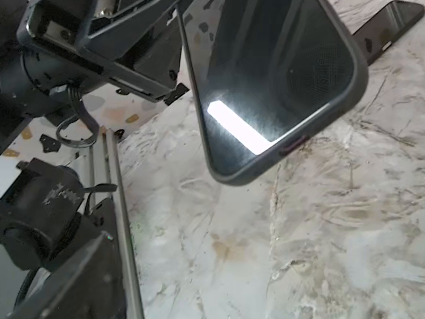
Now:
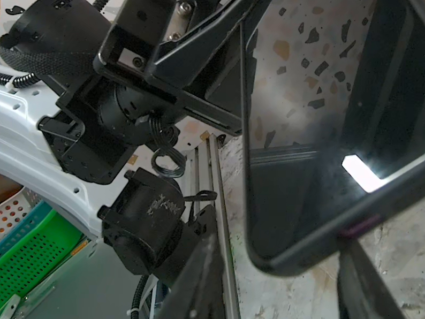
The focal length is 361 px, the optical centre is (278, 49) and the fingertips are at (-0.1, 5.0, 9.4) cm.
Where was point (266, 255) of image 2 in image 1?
[226, 172]
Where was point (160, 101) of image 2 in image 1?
[84, 71]
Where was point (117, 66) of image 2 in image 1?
[44, 38]
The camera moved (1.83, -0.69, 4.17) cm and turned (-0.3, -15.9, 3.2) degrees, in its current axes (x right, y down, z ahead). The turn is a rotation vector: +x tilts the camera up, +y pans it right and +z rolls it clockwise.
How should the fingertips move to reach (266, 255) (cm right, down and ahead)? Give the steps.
Match in image 1: (226, 172)
Lens distortion: small
Corrected for the turn = (226, 172) rotated by (0.3, 15.9, -3.2) degrees = (334, 170)
Shift in y = 170 - 255 = -85 px
Pixels from centre = 170 - 49 = 121 px
Depth = (focal length * move down - pixels from centre * move ahead) / shift = (361 * (-0.69) - 121 * 4.17) / (-85) = (-249.09 - 504.57) / (-85) = -753.66 / (-85) = 8.9 cm
Right of the camera ~ -0.3 cm
Down from the camera ~ 4.7 cm
From the fingertips = (right, down, depth) - fingertips = (-0.3, 4.7, 8.9) - (-0.1, 5.0, 9.4) = (-0.2, -0.3, -0.5) cm
Is that point where the fingertips would close? yes
